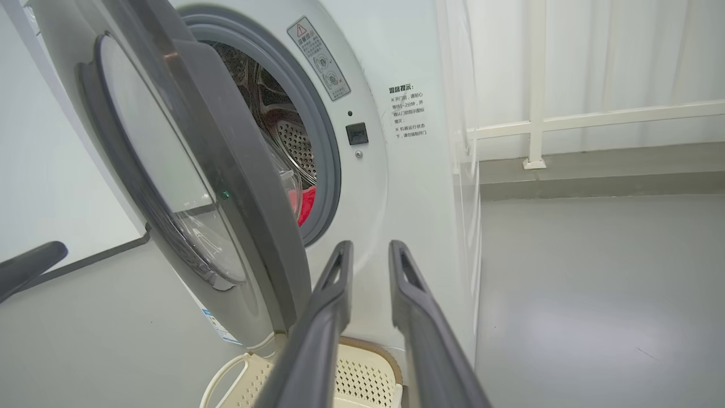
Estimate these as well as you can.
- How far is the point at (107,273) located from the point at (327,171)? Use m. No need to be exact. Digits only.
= 1.58
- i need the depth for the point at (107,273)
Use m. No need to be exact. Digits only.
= 1.31
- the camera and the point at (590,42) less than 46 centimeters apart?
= No.
